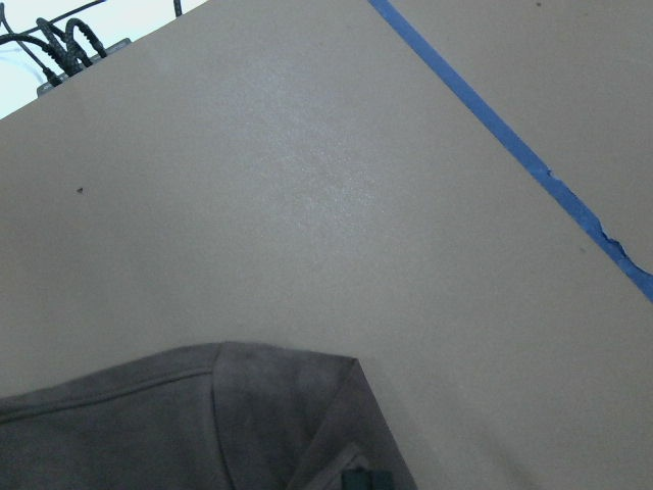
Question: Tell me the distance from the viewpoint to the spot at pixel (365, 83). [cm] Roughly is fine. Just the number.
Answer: 28

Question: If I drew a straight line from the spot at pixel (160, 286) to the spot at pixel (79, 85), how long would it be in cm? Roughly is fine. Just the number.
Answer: 15

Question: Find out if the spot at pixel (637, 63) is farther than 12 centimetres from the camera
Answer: Yes.

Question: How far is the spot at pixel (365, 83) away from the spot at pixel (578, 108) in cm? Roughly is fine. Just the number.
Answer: 12

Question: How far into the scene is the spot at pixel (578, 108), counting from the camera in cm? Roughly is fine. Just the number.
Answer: 26

